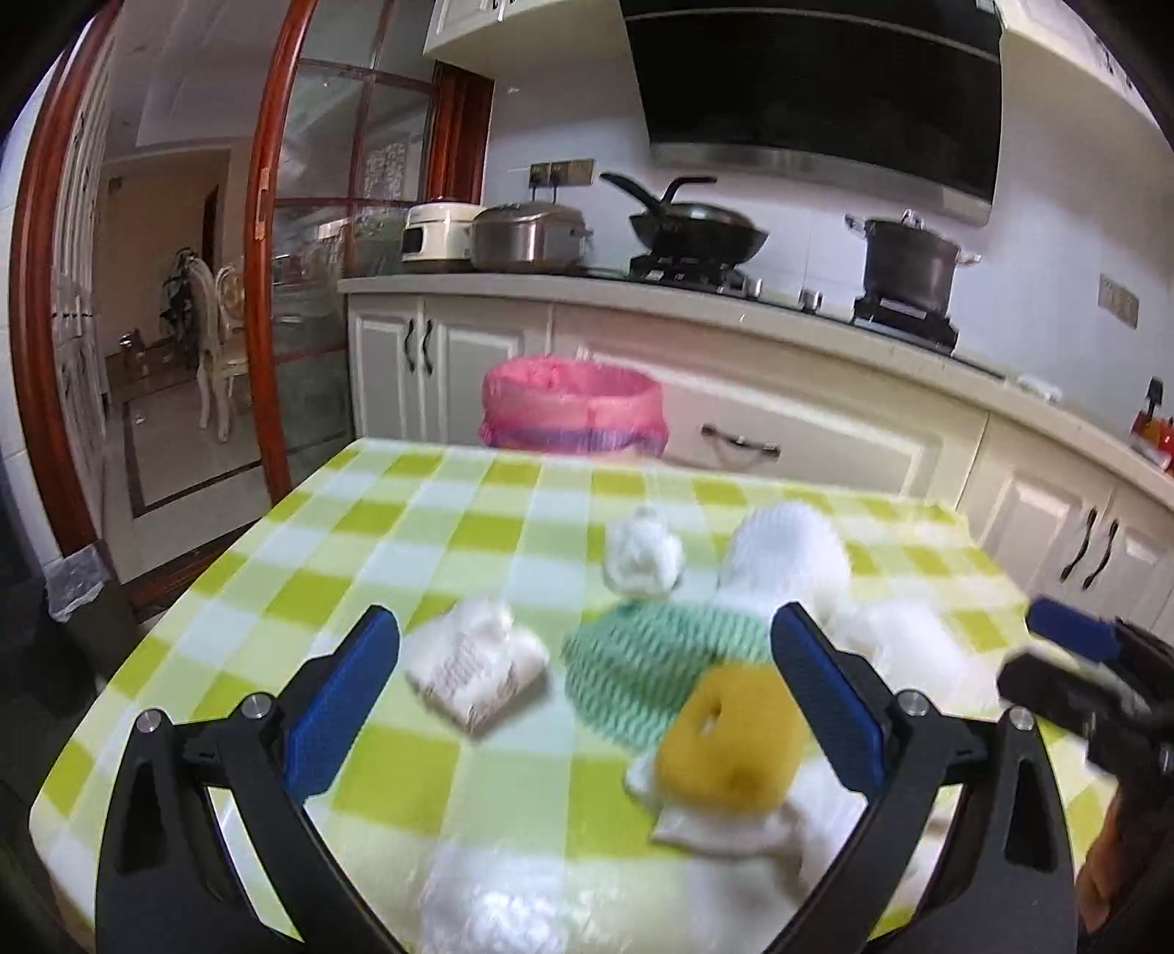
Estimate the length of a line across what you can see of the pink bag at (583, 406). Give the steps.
Physical span ≈ 23.9 cm
Edge pixels: (481, 399), (664, 412)
Span in the image = sqrt((664 - 481)^2 + (412 - 399)^2) = 183 px
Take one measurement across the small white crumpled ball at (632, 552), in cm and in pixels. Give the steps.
Physical span ≈ 5.7 cm
Edge pixels: (604, 552), (683, 552)
Span in the image = 683 - 604 = 79 px
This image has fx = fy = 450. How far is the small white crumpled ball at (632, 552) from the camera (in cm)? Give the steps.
Distance from the camera = focal length * physical span / span in the image = 450 * 5.7 / 79 = 32.5 cm
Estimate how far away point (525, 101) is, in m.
1.186
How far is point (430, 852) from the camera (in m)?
0.142
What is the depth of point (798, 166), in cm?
82.5
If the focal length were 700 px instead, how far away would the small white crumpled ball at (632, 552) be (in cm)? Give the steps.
Distance from the camera = focal length * physical span / span in the image = 700 * 5.7 / 79 = 50.5 cm
